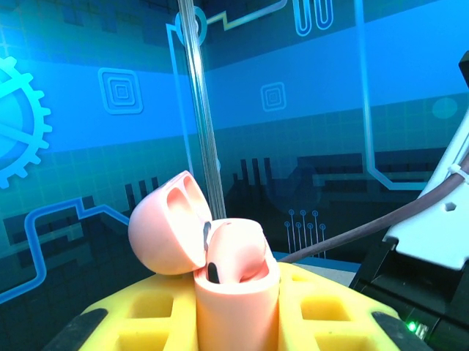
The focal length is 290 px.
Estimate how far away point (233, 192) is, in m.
0.970
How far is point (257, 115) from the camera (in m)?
0.859
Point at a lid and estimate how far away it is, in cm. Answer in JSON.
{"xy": [166, 223], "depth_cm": 5.9}
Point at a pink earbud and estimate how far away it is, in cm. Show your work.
Location: (237, 248)
Opposite edges: (207, 251), (265, 251)
Apparent size = 265 - 207 = 58 px
Actual size ~ 1.4 cm
Distance = focal length * actual size / apparent size = 290 * 1.4 / 58 = 7.0 cm
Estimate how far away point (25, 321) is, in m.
0.552
